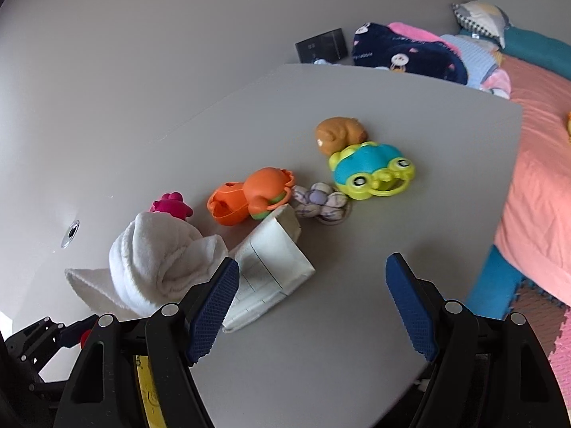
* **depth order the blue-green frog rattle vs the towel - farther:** the blue-green frog rattle
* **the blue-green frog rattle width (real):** 5.7 cm
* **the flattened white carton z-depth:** 12.2 cm
